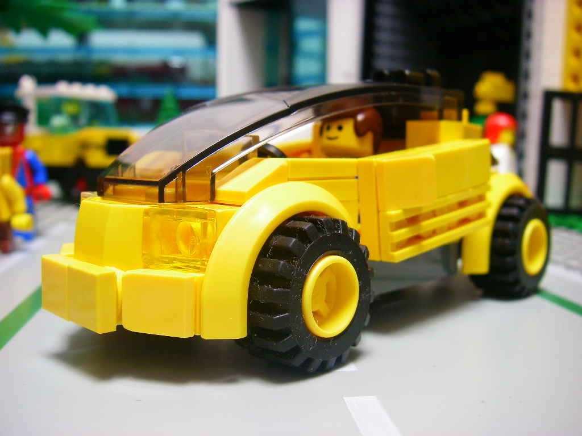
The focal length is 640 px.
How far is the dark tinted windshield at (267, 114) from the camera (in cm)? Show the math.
Edges: (99, 194), (428, 85)
True size ≈ 6.2 cm
Size in the image = √((428 - 99)² + (194 - 85)²) = 347 px
Distance = focal length · true size / size in the image = 640 · 6.2 / 347 = 11.4 cm
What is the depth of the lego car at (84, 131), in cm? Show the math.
Edges: (18, 82), (96, 184)
True size ≈ 7.5 cm
Size in the image = √((96 - 18)² + (184 - 82)²) = 128 px
Distance = focal length · true size / size in the image = 640 · 7.5 / 128 = 37.5 cm
